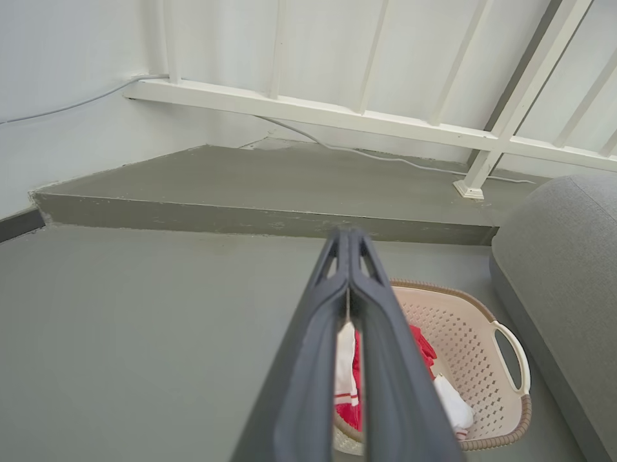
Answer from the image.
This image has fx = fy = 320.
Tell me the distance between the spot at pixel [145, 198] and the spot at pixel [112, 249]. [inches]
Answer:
~4.6 inches
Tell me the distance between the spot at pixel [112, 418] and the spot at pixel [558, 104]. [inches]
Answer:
~53.4 inches
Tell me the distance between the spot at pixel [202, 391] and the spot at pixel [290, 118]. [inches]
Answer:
~21.2 inches
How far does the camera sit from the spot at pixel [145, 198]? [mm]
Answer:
~651 millimetres
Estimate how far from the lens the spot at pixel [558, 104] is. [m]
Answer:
~0.924 metres
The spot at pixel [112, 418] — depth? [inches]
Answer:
~17.4 inches
